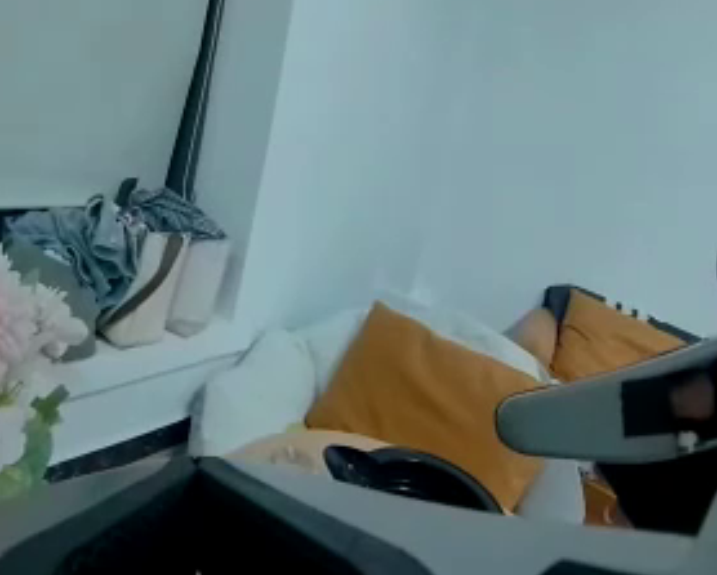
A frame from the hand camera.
Range to the surface at (223, 117) (m)?
0.902
How far is the spot at pixel (416, 480) located from the surface at (269, 300) (m)?
0.878
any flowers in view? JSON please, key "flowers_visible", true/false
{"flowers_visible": true}
Check: the spot at pixel (416, 480) nearer than 0.32 m to camera?
Yes
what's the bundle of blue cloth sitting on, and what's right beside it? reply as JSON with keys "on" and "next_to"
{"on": "white ledge", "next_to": "cream bag with a dark strap"}
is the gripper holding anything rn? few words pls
nothing that I can see
